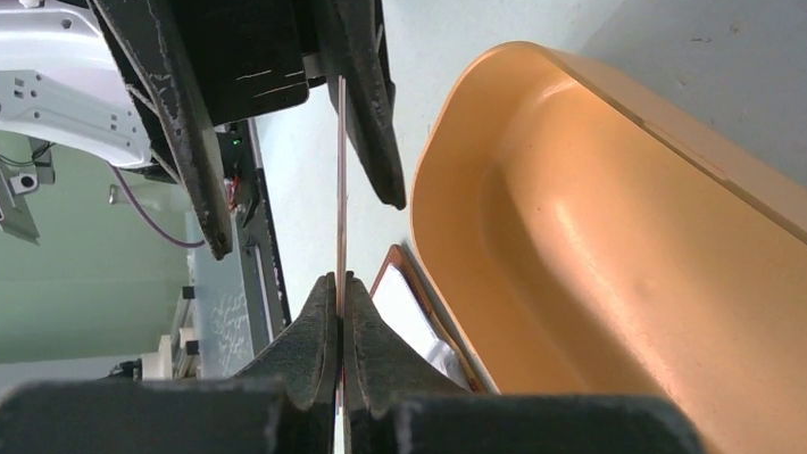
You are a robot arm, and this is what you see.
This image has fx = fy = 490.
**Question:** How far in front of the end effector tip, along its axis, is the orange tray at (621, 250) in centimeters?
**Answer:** 2.6

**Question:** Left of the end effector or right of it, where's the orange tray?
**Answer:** right

